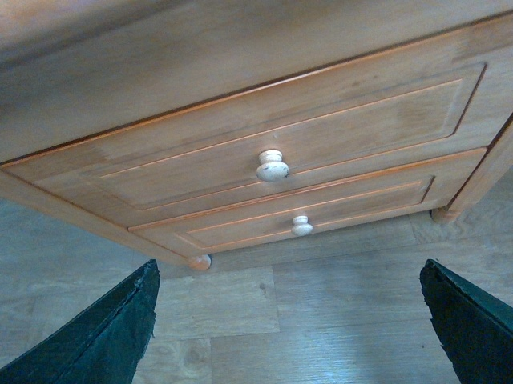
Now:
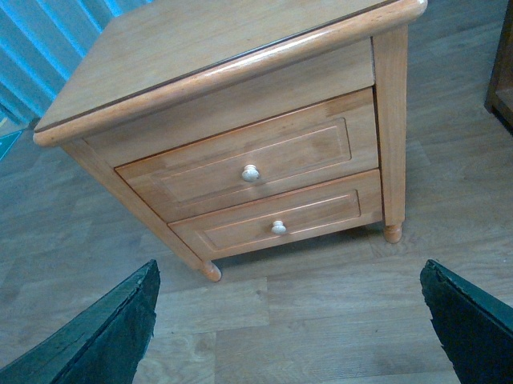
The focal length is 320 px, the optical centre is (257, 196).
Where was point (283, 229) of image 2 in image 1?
[308, 228]
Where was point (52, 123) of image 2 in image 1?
out of view
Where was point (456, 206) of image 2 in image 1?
out of view
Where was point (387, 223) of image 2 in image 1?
[451, 208]
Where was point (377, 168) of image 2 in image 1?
[484, 147]
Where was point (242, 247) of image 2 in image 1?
[242, 243]
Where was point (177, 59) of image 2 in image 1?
out of view
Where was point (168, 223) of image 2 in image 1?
[129, 227]
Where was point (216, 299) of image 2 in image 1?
[206, 294]
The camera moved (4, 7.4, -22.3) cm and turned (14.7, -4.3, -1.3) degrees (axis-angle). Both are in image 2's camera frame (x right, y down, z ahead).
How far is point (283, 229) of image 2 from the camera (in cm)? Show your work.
In image 1: (308, 228)
Lens distortion: small
Without the rotation = (308, 228) rotated by (-14.7, 4.3, 1.3) degrees = (335, 318)
Parallax in y = 318 - 229 = 89 px
Pixels from centre = 318 - 196 = 122 px
Depth = (focal length * move down - pixels from centre * move ahead) / parallax = (320 * 7.4 - 122 * (-22.3)) / 89 = (2368 - (-2720.6)) / 89 = 5088.6 / 89 = 57.2 cm
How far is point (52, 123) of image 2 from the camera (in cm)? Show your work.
In image 1: out of view, so can't triangulate
Depth ≈ 39.9 cm
